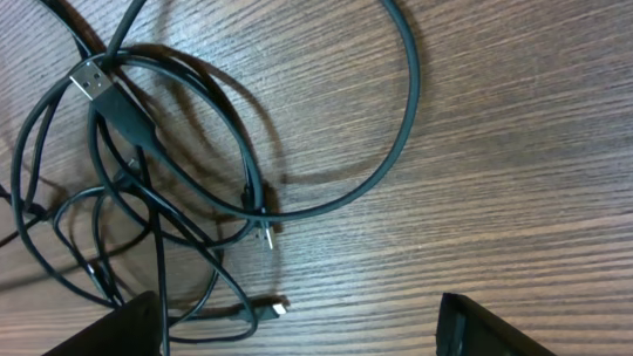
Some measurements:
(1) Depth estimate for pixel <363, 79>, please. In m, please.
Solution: 0.151
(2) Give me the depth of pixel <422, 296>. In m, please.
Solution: 0.189
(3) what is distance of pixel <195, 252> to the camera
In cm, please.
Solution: 22.3
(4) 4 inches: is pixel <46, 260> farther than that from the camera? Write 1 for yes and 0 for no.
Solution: 1
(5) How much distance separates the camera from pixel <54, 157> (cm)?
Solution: 22.4
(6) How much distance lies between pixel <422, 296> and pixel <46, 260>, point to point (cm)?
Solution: 26.8
